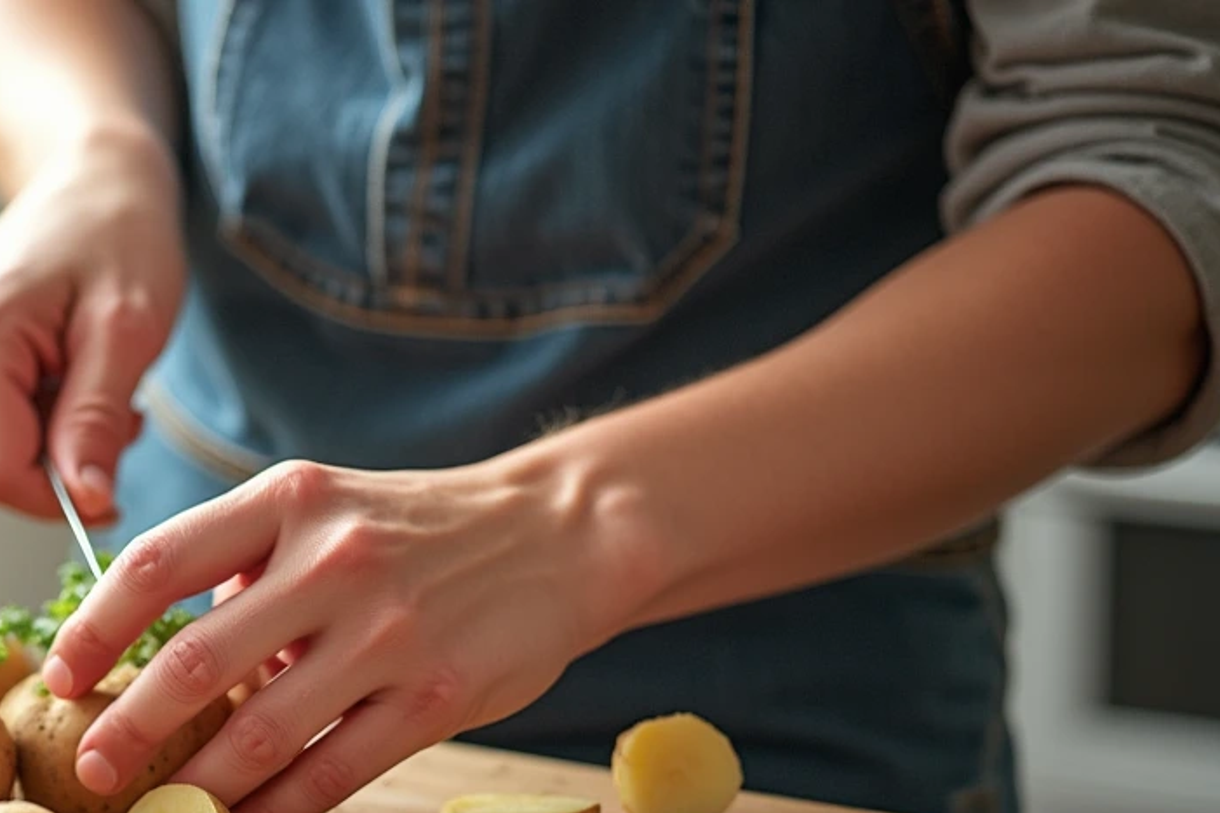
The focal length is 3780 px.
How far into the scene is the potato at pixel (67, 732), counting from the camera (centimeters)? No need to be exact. about 119 centimeters
